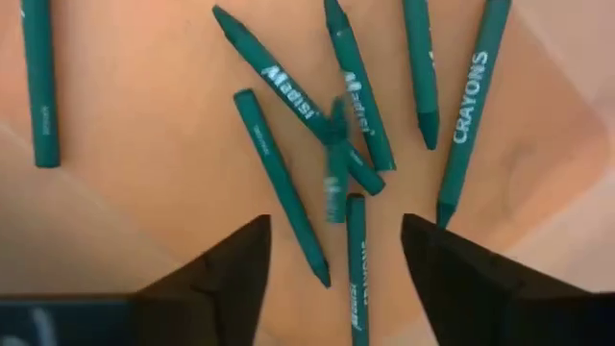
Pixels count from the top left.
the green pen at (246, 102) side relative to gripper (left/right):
left
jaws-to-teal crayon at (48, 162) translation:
11 centimetres left, 2 centimetres up, 2 centimetres forward
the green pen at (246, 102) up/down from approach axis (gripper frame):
4 centimetres up
